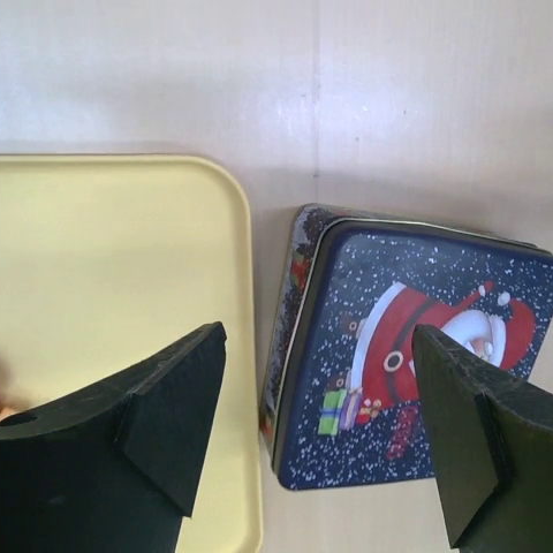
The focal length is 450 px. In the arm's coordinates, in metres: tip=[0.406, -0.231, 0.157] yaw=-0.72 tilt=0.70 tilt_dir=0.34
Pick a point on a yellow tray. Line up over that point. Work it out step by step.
Yellow tray: at (100, 256)
Where the gripper would land: (239, 249)
Error right in the image ≈ -0.076 m
Error up in the image ≈ 0.002 m
Image right, in the arm's axes = (cos(yaw), sin(yaw)) = (cos(-0.72), sin(-0.72)) = (0.752, -0.659)
Image up, in the arm's axes = (-sin(yaw), cos(yaw)) = (0.659, 0.752)
Move = error right × image right + error up × image up = -0.076 × (0.752, -0.659) + 0.002 × (0.659, 0.752) = (-0.056, 0.052) m
New position = tip + move = (0.406, -0.231) + (-0.056, 0.052) = (0.350, -0.179) m
Length of the move = √((-0.056)² + 0.052²) = 0.076 m
Already lined up (within 0.02 m)? 0.076 ≥ 0.02, so no
